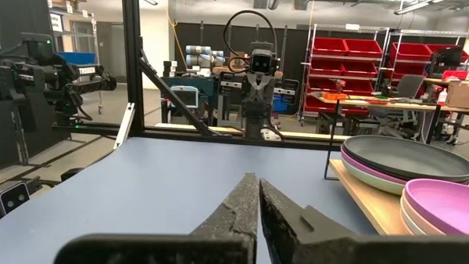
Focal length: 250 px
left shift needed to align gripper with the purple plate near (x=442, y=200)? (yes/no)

No

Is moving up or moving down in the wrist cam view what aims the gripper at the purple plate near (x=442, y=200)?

down

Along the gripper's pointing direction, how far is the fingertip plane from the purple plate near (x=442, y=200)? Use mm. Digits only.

170

